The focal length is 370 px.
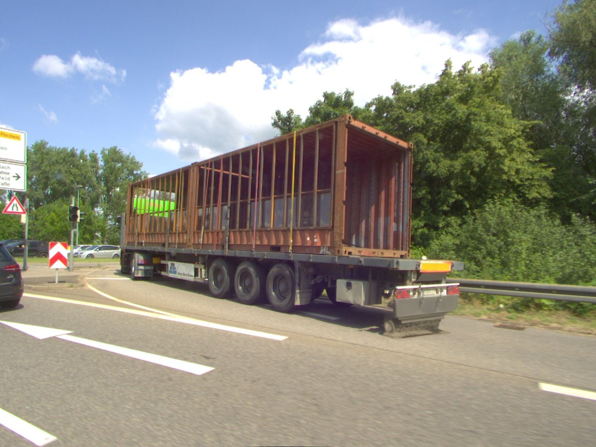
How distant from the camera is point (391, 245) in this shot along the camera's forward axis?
8.85 m

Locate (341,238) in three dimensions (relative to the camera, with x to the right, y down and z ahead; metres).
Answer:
(0.81, 0.27, 6.92)

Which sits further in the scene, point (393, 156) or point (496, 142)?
point (496, 142)

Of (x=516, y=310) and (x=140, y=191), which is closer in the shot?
(x=516, y=310)

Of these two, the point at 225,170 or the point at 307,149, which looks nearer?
the point at 307,149

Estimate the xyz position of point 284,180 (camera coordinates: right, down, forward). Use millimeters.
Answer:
(-433, -1312, 11695)

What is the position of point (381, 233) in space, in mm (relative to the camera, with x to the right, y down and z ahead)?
(2053, 239, 9056)

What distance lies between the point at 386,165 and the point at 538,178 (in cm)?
1547

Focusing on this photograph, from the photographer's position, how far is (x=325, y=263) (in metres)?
7.22

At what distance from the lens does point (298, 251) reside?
25.1ft

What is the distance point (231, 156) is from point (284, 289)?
390 centimetres

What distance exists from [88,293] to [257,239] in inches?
194

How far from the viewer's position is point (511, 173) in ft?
63.4

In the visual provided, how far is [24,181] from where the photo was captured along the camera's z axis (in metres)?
15.1

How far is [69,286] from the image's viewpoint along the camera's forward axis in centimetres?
1042

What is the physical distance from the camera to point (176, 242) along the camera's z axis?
11.8m

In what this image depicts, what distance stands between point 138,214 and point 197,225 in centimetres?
501

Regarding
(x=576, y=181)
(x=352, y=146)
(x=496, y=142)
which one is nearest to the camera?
(x=352, y=146)

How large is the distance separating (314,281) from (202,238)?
14.8 ft

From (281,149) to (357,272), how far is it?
10.4 feet

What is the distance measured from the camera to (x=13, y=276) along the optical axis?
6.84 metres

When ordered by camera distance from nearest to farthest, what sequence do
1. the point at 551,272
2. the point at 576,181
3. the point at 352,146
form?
the point at 352,146 → the point at 551,272 → the point at 576,181

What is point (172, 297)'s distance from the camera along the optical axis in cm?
951
